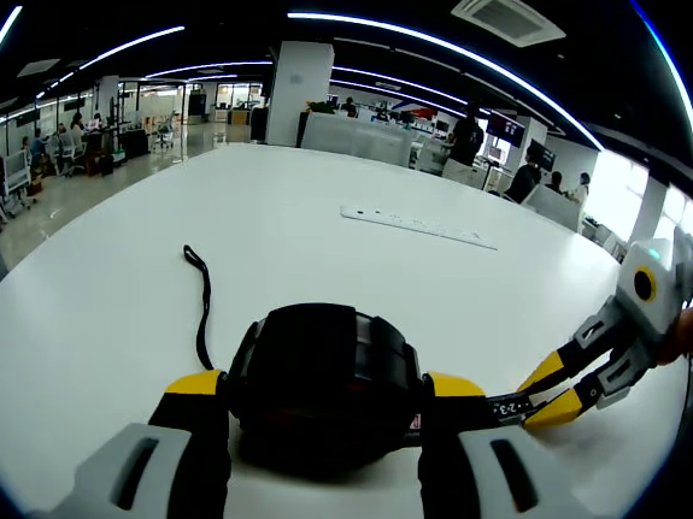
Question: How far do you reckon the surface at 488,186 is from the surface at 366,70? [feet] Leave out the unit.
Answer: 12.6

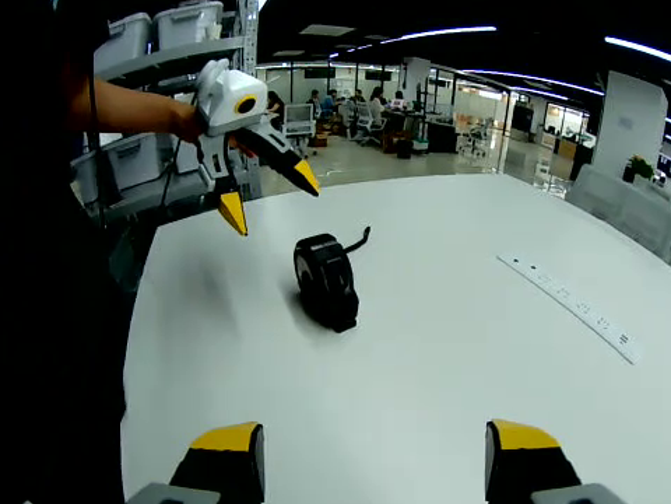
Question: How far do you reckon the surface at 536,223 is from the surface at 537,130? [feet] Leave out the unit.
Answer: 19.9

